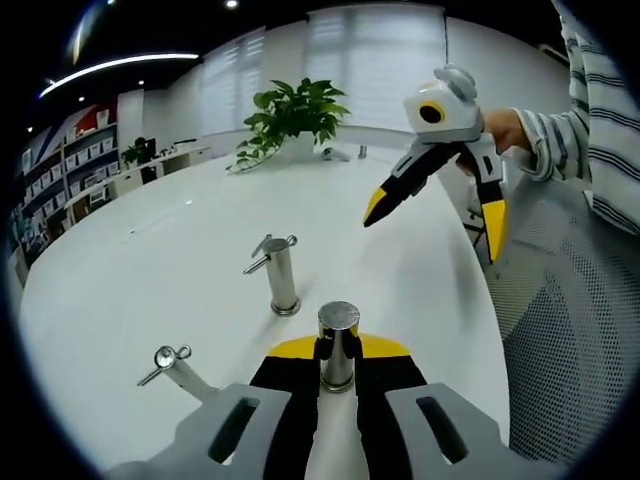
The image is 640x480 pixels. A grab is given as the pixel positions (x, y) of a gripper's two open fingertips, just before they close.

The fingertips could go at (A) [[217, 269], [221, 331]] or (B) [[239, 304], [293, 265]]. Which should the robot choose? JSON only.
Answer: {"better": "B", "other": "misses"}

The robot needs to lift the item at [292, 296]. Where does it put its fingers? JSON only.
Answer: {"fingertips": [[222, 305], [311, 264]]}

